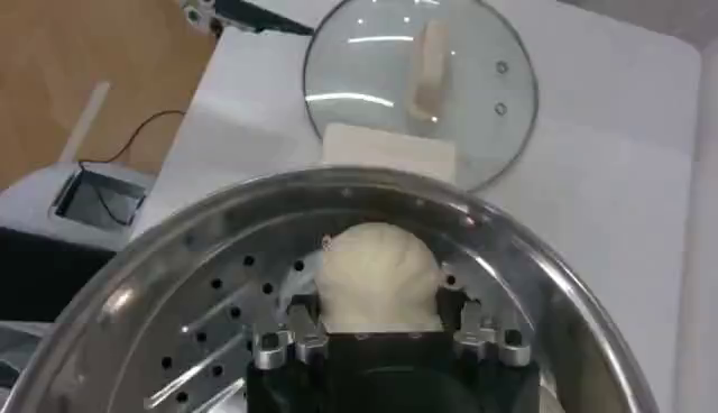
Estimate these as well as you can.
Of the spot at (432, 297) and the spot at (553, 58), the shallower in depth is the spot at (432, 297).
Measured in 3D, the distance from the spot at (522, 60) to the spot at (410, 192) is 351 millimetres.
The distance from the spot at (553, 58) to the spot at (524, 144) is 128 millimetres.
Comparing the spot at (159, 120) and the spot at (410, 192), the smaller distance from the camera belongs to the spot at (410, 192).
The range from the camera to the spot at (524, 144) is 417 millimetres.
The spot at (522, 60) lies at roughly 443 millimetres from the camera.
